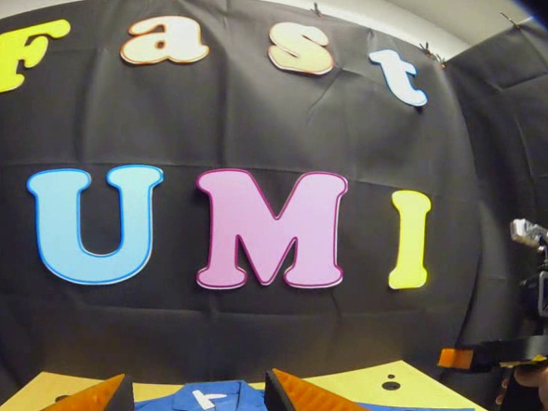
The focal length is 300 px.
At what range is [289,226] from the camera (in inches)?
27.74

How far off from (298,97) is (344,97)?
0.140m

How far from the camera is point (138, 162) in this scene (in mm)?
626

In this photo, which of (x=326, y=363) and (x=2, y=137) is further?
(x=326, y=363)

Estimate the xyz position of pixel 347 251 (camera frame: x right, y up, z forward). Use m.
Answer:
(0.193, -0.126, 0.743)

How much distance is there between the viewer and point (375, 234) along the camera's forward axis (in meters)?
0.766

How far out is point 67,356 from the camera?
1.818 feet

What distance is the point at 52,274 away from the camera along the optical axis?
551 mm

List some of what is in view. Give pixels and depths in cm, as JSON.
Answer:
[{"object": "wooden table", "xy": [46, 388], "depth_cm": 45.2}]

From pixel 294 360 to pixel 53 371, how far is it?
2.315ft

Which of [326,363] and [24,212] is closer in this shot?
[24,212]

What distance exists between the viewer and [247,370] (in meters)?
0.680

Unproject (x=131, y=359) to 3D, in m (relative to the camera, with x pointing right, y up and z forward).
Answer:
(-0.348, -0.449, 0.600)

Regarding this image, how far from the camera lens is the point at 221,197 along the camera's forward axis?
2.197ft

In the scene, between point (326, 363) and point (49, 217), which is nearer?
point (49, 217)

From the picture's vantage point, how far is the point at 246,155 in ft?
2.294

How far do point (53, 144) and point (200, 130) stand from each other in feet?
1.192

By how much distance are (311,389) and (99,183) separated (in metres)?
0.654
